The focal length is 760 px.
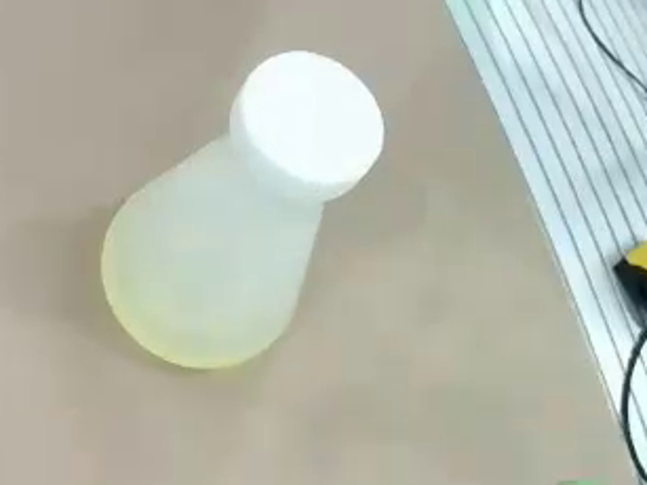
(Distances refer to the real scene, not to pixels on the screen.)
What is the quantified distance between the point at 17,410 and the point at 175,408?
7.9cm

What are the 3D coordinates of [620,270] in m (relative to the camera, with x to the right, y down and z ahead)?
(0.295, 0.026, 0.721)

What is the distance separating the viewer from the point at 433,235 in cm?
47.4

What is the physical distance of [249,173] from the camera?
0.839 ft

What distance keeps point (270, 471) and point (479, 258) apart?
0.641ft

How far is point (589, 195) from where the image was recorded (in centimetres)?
75.2

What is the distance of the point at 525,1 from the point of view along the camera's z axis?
0.828 metres

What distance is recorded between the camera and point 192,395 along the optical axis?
0.377 meters

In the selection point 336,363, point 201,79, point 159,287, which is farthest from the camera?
point 201,79

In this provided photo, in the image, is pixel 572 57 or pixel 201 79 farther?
pixel 572 57

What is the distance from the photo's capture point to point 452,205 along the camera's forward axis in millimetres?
489

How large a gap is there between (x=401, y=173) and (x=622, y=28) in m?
0.571

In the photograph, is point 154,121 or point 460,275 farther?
point 460,275

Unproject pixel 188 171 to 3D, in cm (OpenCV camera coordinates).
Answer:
(-5.4, -2.9, 30.2)

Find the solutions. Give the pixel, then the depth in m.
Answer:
(194, 330), 0.351 m

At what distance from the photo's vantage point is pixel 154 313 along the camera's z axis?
351 mm

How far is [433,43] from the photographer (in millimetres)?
538

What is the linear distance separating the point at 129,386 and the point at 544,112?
559 millimetres
